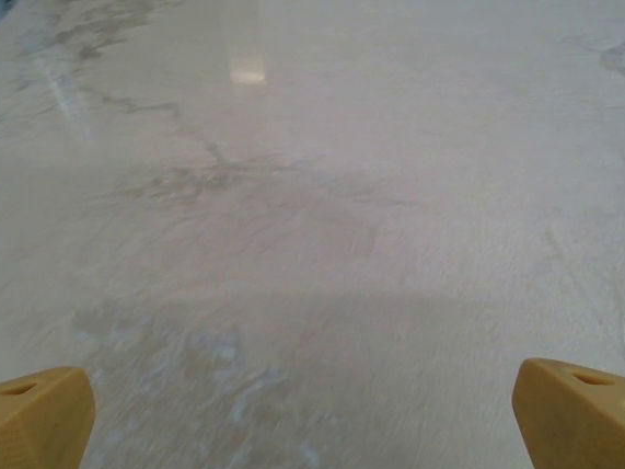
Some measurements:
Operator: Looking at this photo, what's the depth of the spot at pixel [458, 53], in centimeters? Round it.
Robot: about 30 cm
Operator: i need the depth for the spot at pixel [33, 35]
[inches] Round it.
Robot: about 12 in
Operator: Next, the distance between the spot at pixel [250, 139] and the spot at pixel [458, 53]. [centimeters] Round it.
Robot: about 16 cm
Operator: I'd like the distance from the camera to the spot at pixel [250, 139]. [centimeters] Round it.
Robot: about 24 cm
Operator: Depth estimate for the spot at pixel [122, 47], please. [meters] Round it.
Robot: about 0.30 m
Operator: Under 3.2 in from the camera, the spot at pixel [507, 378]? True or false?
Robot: false
